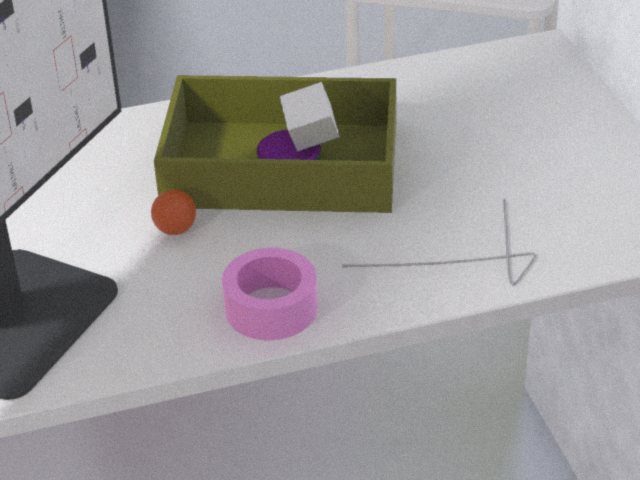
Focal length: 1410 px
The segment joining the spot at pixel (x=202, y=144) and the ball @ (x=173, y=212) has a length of 0.2 m.
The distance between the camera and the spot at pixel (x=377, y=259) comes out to 1.7 m.
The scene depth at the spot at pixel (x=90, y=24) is 1.6 m.
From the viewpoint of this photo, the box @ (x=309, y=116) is 1.8 m away.
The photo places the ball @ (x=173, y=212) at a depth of 1.7 m.
